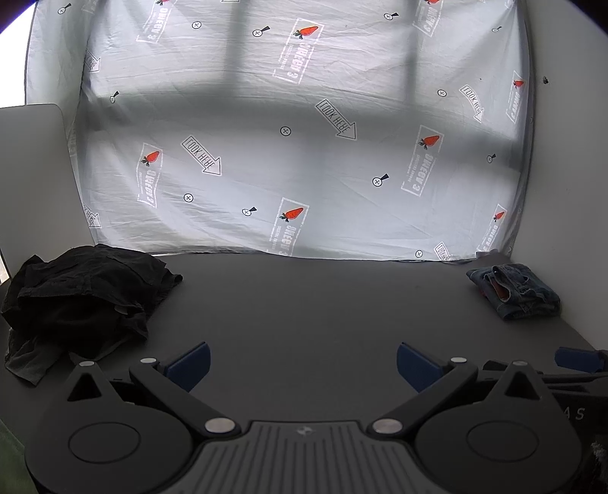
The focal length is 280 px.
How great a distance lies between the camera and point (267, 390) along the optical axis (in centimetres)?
46.1

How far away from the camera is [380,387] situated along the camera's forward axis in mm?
484

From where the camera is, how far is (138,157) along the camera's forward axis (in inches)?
28.96

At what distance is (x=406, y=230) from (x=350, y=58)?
1.974 ft

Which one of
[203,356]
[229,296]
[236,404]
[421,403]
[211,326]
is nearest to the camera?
[421,403]

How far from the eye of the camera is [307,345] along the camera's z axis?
0.574m

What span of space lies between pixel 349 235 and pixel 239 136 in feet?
1.521

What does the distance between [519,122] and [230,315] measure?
1.262 metres

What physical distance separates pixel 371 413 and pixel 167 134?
89.6cm

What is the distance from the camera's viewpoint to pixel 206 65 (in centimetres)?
63.1

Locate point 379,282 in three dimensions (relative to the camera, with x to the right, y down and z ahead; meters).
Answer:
(0.231, 0.020, 0.843)

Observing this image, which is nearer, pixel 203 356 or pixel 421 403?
pixel 421 403

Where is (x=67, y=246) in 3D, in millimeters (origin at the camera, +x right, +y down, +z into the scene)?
(-727, -91, 646)

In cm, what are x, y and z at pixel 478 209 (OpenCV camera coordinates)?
(68.4, -25.9, 93.7)

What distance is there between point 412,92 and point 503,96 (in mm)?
420

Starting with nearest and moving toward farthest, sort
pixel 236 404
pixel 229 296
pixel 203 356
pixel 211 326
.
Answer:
1. pixel 203 356
2. pixel 236 404
3. pixel 211 326
4. pixel 229 296

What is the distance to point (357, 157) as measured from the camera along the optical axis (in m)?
0.783

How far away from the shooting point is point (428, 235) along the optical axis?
948 millimetres

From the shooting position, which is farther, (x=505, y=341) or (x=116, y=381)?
(x=505, y=341)

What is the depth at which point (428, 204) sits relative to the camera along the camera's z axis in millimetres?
879

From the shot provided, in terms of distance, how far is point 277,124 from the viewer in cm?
73.3

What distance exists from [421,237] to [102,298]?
97.0 centimetres

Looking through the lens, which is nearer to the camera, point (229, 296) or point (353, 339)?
point (353, 339)
